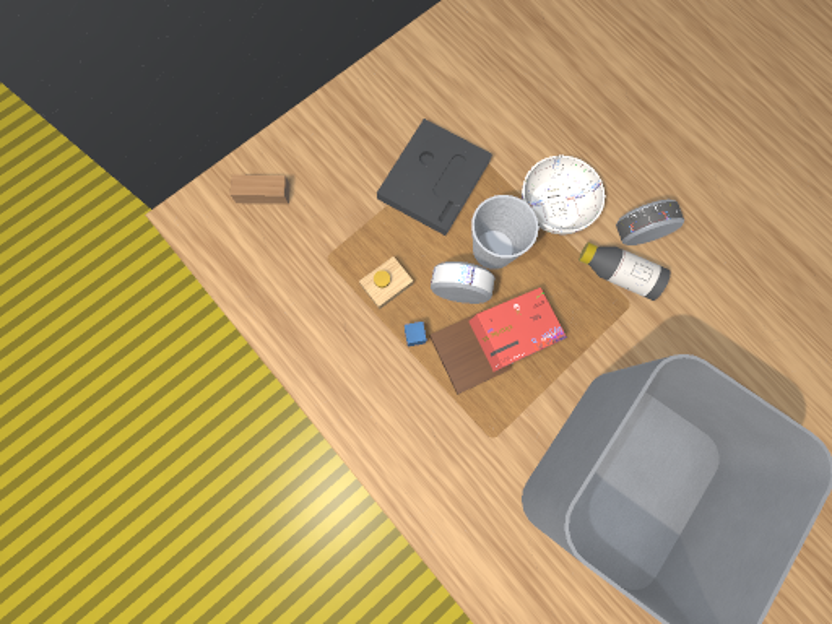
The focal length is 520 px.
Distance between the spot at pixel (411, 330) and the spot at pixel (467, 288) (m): 0.099
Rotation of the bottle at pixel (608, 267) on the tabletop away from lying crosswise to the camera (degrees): 25
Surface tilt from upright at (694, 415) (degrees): 1
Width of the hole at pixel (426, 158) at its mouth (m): 0.023
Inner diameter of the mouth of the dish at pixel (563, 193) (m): 0.114
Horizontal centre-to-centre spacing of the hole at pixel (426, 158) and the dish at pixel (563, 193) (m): 0.207
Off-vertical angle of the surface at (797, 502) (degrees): 0
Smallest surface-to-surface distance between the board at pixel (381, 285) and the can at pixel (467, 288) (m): 0.029
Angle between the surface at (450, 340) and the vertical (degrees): 90
